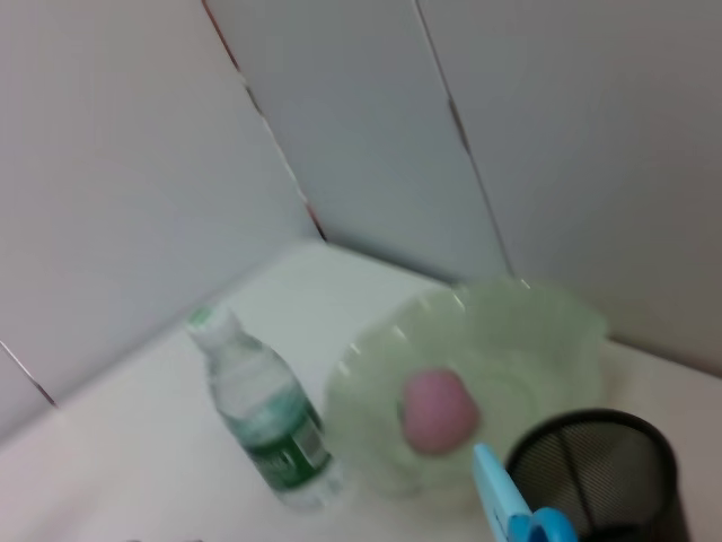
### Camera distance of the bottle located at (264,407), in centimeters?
47.3

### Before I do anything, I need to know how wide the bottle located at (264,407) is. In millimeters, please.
58

